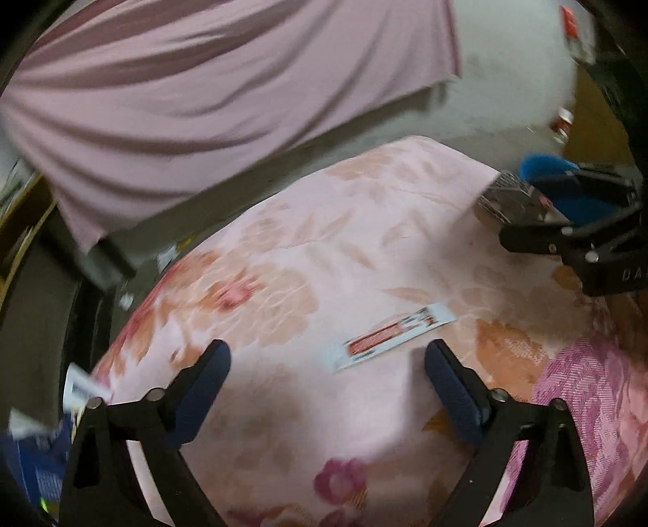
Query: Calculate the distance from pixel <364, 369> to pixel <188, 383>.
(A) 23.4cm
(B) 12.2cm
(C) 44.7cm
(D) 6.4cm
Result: D
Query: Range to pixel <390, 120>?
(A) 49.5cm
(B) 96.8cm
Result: B
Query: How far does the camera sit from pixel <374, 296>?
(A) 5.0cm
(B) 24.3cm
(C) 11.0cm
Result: C
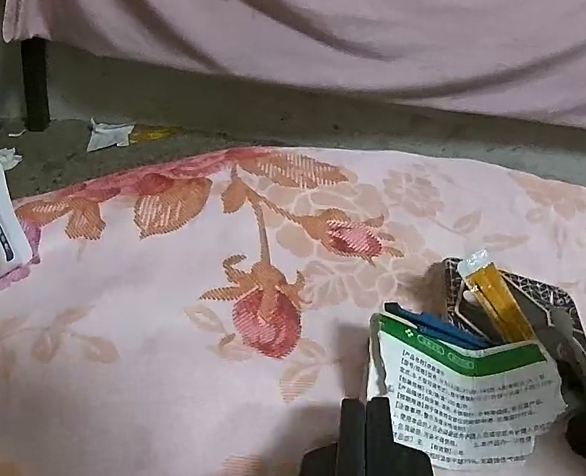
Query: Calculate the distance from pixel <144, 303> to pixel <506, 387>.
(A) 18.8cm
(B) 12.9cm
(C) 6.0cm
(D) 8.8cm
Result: B
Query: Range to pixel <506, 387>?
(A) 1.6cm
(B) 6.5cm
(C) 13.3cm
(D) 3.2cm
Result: C
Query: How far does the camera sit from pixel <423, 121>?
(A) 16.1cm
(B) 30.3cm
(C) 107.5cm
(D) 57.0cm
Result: C
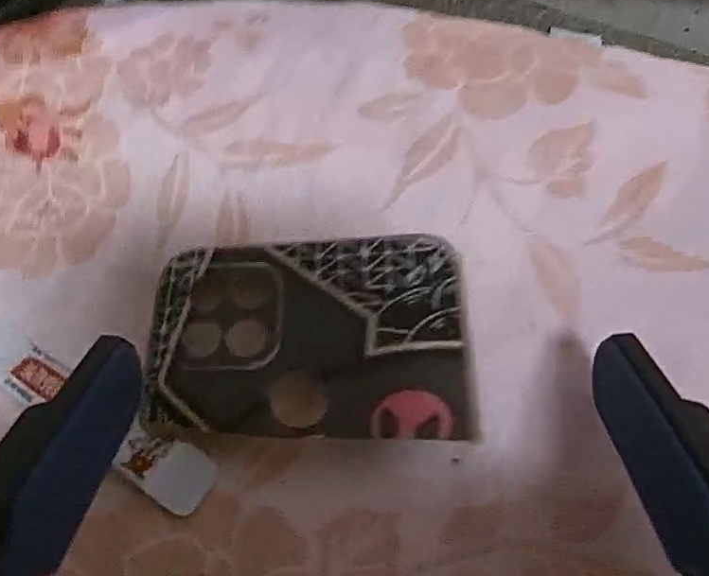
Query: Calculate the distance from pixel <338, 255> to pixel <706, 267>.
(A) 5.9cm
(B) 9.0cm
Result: B
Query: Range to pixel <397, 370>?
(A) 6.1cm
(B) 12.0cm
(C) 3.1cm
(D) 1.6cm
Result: B
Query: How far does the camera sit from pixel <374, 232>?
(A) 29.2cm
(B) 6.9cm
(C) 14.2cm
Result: C
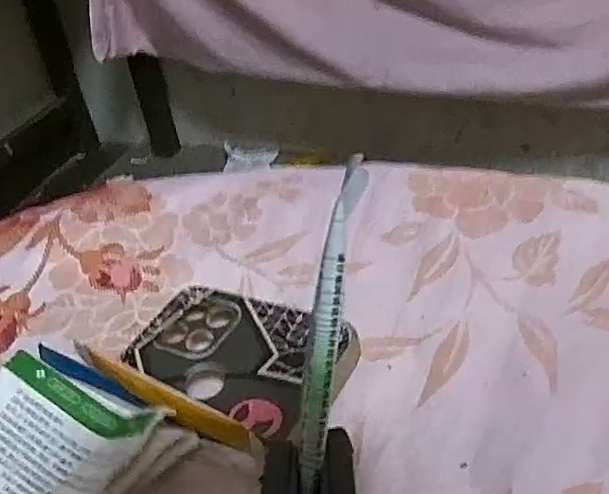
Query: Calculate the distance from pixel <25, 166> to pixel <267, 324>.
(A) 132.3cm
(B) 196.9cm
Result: A
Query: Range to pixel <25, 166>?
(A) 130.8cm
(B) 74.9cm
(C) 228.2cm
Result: A
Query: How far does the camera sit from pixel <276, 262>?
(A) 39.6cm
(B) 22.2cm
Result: B
